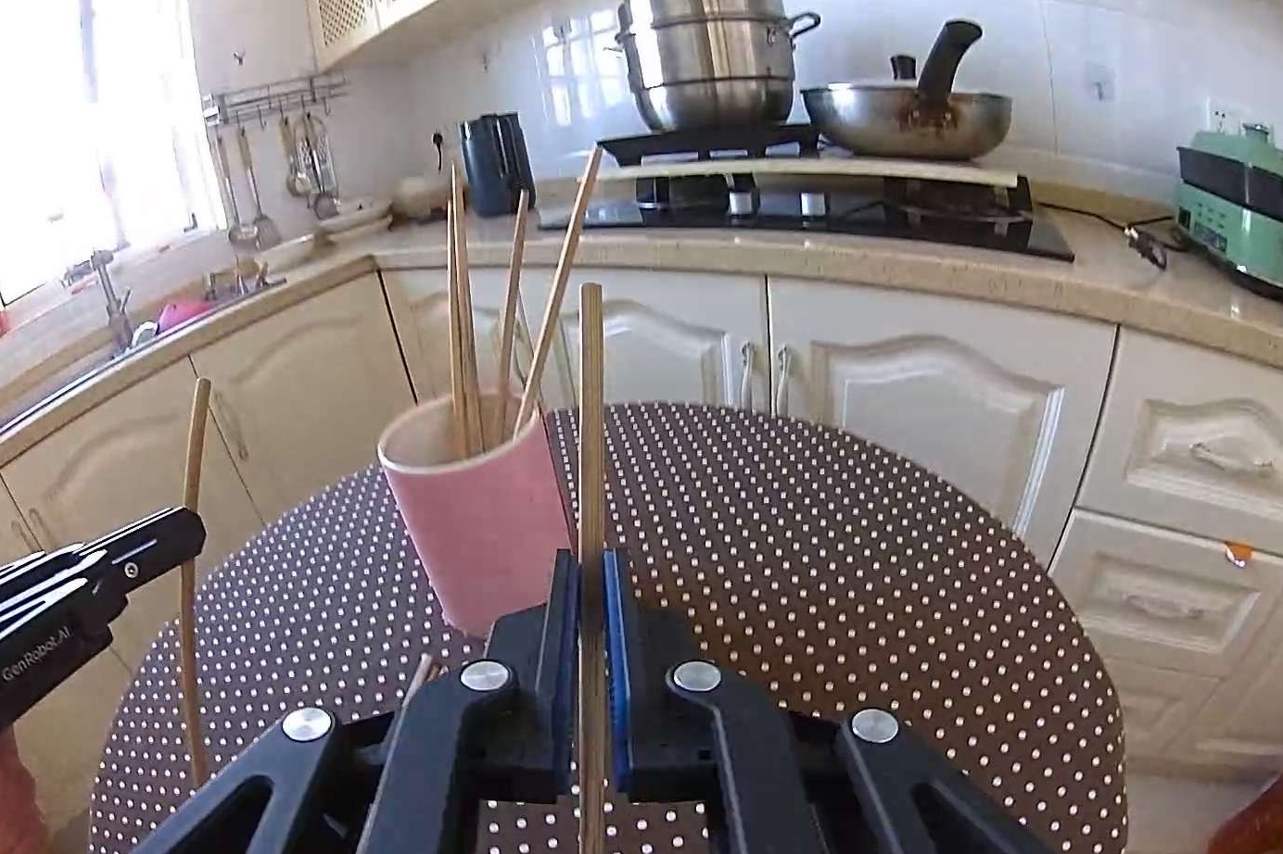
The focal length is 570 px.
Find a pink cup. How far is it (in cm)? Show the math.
Position in the image: (486, 521)
Edges: (410, 536), (556, 479)
Size in the image = √((556 - 410)² + (536 - 479)²) = 157 px
Real size ≈ 7.6 cm
Depth = focal length × real size / size in the image = 570 × 7.6 / 157 = 27.6 cm
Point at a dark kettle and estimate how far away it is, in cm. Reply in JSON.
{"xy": [496, 162], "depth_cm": 112.9}
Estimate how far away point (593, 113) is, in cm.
129.1
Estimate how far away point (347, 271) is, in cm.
104.4
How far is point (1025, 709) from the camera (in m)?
0.18
